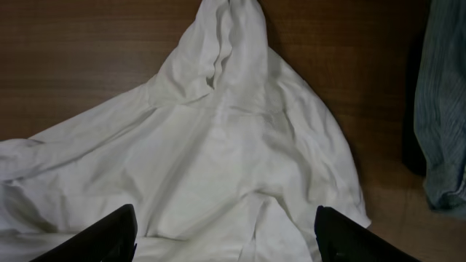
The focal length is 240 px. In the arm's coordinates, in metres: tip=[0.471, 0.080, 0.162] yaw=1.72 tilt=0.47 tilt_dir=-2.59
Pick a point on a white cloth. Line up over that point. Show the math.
White cloth: at (212, 148)
Spot straight below the gripper: (261, 162)
Gap right in the picture ≈ -0.056 m
Gap up in the picture ≈ 0.015 m
Picture right, in the arm's axes = (cos(yaw), sin(yaw)) = (cos(1.72), sin(1.72)) = (-0.149, 0.989)
Picture up, in the arm's axes = (-sin(yaw), cos(yaw)) = (-0.989, -0.149)
Move = gap right × picture right + gap up × picture up = -0.056 × (-0.149, 0.989) + 0.015 × (-0.989, -0.149) = (-0.006, -0.058) m
New position = tip + move = (0.471, 0.080) + (-0.006, -0.058) = (0.465, 0.022) m
Length of the move = √((-0.006)² + (-0.058)²) = 0.058 m
Lined up before the move (within 0.02 m)? 0.058 ≥ 0.02, so no
